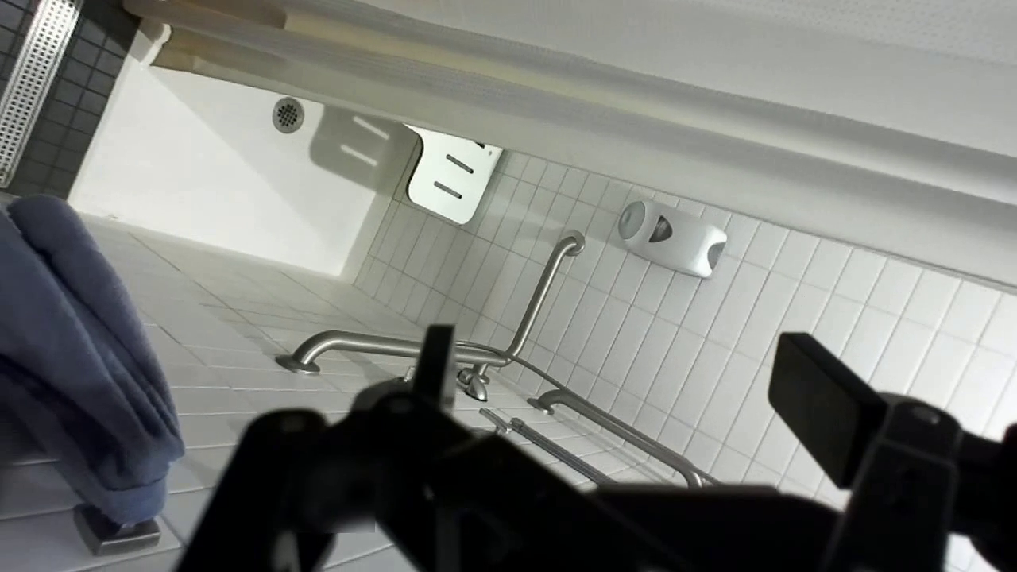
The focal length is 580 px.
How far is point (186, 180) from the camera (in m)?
1.571
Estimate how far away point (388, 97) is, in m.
0.907
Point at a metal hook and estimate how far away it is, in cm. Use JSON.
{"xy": [117, 536], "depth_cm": 46.1}
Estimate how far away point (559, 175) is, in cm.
172.6
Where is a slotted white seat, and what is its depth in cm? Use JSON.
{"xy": [454, 175], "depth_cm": 170.9}
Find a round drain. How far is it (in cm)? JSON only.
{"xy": [288, 115], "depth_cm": 172.7}
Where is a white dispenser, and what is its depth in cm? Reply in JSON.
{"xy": [675, 239], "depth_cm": 144.0}
